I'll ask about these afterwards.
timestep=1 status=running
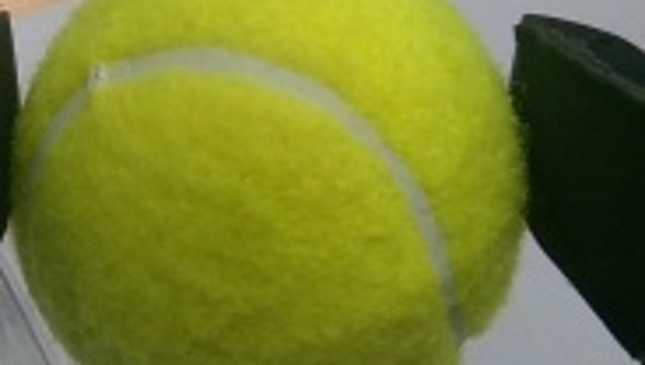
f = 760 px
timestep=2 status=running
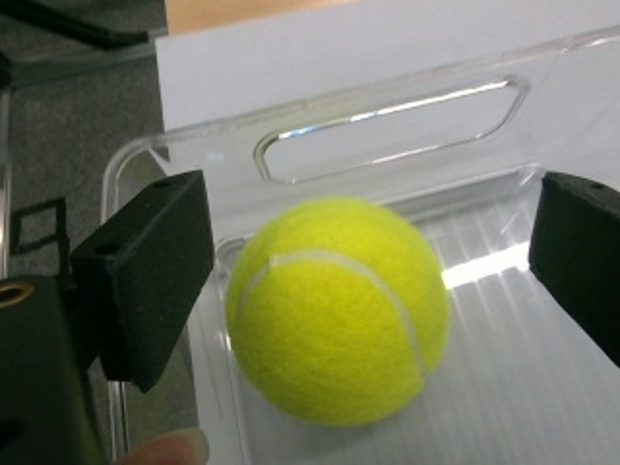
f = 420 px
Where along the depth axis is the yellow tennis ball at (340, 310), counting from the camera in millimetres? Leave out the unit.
104
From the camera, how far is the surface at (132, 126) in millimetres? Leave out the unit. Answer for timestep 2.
1077
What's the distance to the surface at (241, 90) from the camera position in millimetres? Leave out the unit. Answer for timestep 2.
216
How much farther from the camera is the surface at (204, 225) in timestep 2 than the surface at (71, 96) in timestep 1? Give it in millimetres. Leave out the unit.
27
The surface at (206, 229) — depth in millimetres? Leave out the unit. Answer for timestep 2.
103
